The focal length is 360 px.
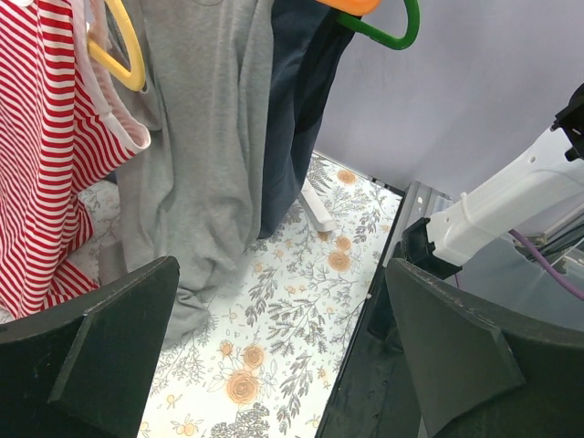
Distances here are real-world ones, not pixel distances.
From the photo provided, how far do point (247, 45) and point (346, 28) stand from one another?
0.128 metres

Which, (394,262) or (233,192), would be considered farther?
(233,192)

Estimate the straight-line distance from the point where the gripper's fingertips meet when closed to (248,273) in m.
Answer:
0.423

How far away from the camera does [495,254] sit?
715mm

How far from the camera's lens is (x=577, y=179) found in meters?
0.347

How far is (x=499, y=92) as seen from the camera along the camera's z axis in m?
0.608

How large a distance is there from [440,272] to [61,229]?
45.5cm

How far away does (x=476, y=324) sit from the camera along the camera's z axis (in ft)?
0.263

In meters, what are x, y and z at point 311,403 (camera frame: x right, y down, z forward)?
(0.035, 0.237, 0.466)

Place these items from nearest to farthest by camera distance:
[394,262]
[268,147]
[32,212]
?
[394,262] → [32,212] → [268,147]

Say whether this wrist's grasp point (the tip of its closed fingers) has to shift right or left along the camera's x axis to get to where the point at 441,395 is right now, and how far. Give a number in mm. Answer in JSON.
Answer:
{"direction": "right", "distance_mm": 45}

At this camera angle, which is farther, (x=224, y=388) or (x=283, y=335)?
(x=283, y=335)

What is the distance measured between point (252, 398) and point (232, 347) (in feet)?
0.232

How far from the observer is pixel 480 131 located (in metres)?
0.666

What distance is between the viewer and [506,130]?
64.5 cm

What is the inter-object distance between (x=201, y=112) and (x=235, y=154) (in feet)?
0.195

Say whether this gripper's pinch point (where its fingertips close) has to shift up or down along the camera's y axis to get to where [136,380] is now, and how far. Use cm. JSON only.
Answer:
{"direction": "down", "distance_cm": 3.1}

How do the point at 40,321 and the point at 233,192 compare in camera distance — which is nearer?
the point at 40,321

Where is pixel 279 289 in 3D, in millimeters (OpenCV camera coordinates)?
(-8, 105, 558)

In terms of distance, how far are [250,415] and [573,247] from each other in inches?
27.28

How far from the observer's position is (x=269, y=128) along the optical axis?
1.629 ft

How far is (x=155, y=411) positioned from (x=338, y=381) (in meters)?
0.239

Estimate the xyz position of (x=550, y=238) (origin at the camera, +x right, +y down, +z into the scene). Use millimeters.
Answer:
(532, 33, 707)

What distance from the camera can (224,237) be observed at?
481 millimetres

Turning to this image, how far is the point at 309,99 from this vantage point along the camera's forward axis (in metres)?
0.480

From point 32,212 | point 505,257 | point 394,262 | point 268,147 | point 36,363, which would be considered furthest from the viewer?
point 505,257

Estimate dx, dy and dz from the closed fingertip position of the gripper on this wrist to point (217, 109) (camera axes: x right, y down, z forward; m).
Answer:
(-0.071, -0.140, 0.236)
